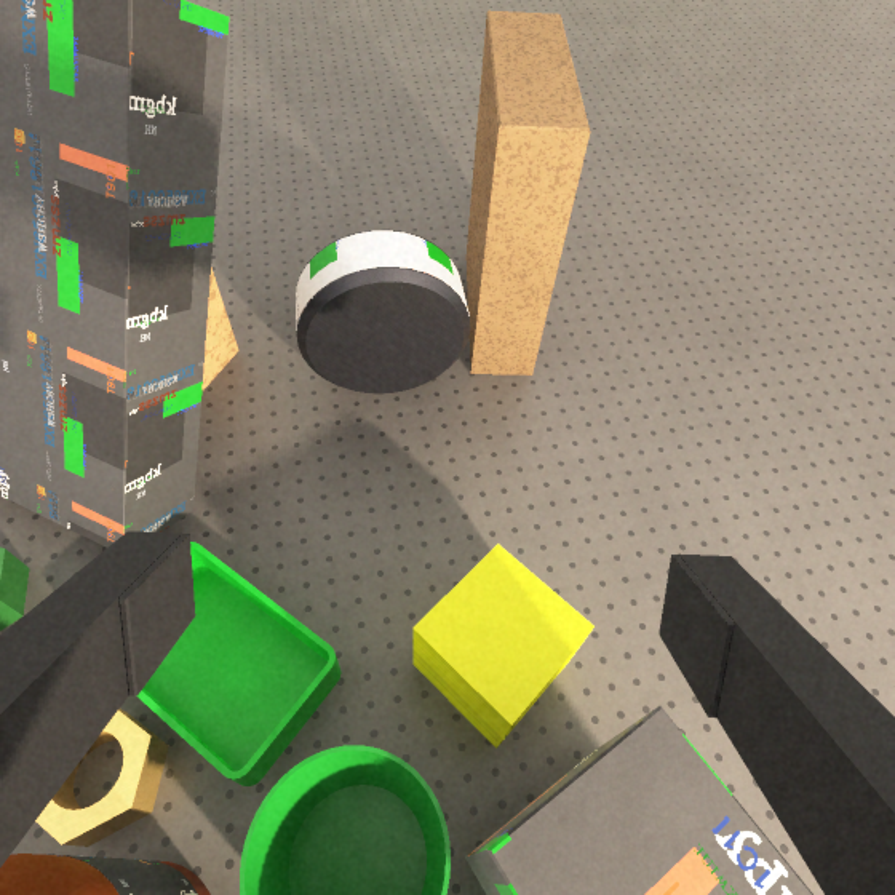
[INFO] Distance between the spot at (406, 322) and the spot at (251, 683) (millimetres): 171 mm
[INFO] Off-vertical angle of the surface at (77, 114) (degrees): 30°
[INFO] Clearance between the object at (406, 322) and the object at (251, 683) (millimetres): 101 mm
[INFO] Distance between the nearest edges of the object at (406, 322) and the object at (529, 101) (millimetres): 5 mm
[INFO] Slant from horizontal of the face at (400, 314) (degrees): 90°
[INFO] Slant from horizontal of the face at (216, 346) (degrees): 90°
